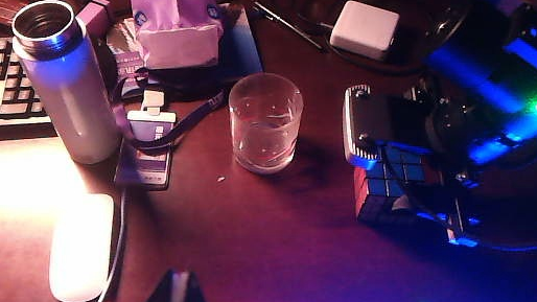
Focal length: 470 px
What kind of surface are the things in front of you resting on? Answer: They are resting on a dark reddish-brown desk or tabletop.
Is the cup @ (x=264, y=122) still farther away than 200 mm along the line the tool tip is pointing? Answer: yes
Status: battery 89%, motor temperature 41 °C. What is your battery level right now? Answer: My battery level is 89%.
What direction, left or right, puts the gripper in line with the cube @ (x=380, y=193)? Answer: right
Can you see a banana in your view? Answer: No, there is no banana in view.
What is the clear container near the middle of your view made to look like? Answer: A drinking glass
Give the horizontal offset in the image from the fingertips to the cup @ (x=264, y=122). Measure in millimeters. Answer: right by 50 mm
